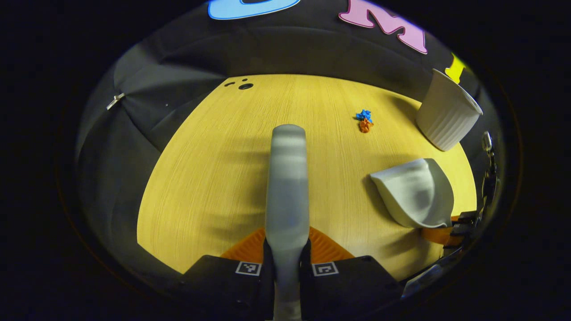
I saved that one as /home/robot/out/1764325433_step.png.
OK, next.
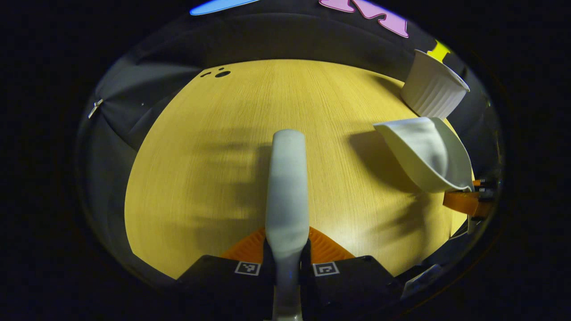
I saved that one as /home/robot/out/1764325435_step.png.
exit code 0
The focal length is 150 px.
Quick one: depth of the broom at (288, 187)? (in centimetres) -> 11.5 cm.
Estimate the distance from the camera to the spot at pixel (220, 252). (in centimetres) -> 13.4 cm.
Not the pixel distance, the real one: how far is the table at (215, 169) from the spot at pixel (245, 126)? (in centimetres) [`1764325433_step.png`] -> 13.2 cm.
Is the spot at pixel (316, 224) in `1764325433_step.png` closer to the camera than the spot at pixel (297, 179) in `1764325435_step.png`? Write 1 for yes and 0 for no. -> 0
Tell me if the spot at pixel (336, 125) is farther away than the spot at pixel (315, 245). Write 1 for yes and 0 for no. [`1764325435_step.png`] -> 1
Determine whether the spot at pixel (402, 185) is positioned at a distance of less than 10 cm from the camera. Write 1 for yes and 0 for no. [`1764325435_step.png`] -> 0
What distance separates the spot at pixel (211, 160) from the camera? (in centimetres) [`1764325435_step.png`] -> 20.3 cm.
